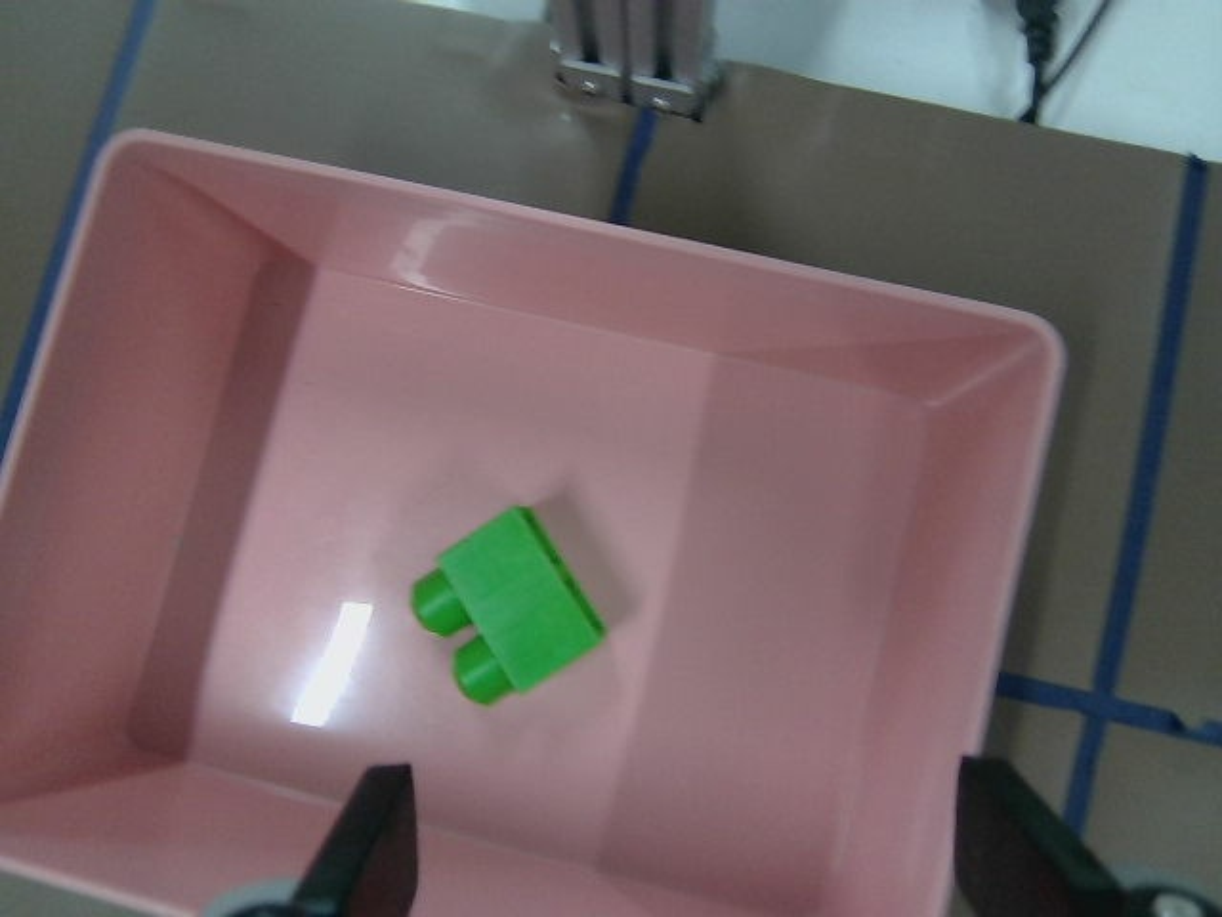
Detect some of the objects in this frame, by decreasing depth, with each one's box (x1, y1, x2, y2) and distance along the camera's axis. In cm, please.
- pink plastic bin: [0, 132, 1062, 917], 39.1 cm
- green toy block: [412, 506, 605, 705], 34.1 cm

